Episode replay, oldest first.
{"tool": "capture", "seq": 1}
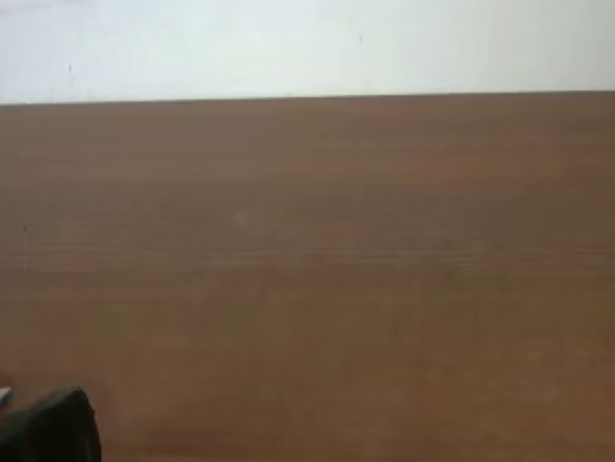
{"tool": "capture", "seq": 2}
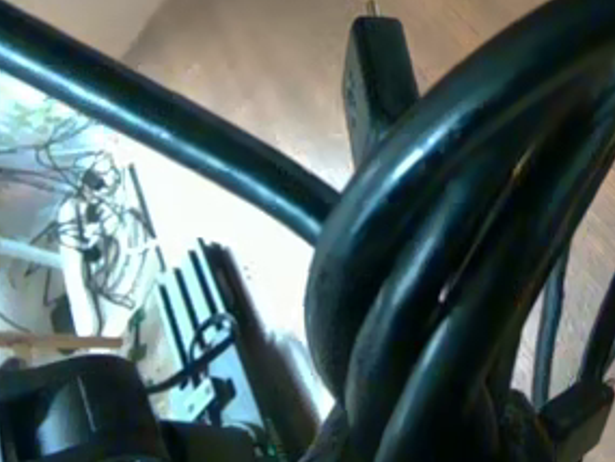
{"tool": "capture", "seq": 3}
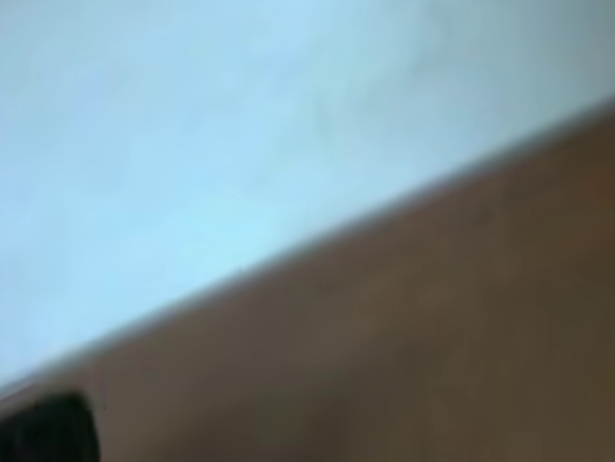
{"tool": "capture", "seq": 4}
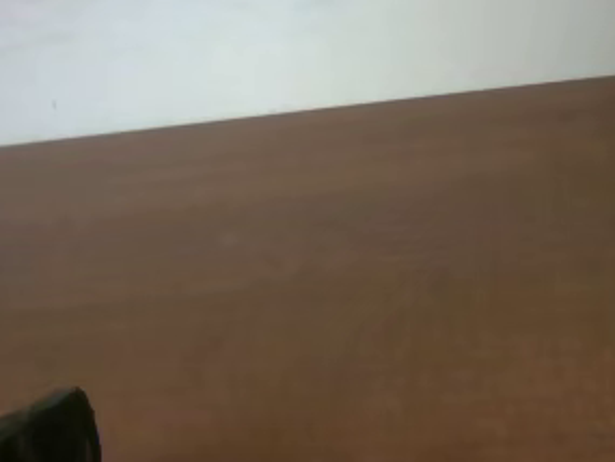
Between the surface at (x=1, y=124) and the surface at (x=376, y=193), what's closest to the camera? The surface at (x=376, y=193) is closer to the camera.
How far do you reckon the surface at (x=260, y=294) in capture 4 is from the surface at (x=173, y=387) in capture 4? They're about 3 inches apart.
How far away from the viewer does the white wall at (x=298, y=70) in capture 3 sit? Roughly 24 inches.
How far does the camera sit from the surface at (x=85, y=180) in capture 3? Maybe 27 inches.
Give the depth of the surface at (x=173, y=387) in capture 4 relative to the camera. Depth: 15 inches.
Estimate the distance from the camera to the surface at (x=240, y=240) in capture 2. Around 22 inches.
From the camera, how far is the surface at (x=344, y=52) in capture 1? It's roughly 24 inches from the lens.
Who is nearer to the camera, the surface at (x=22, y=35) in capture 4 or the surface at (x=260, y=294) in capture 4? The surface at (x=260, y=294) in capture 4 is nearer the lens.
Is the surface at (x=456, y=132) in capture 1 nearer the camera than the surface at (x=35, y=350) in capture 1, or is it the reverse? The surface at (x=35, y=350) in capture 1 sits closer.
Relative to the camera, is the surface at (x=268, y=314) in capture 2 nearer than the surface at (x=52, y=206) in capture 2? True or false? true
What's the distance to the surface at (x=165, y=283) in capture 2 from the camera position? The surface at (x=165, y=283) in capture 2 sits about 23 inches away.
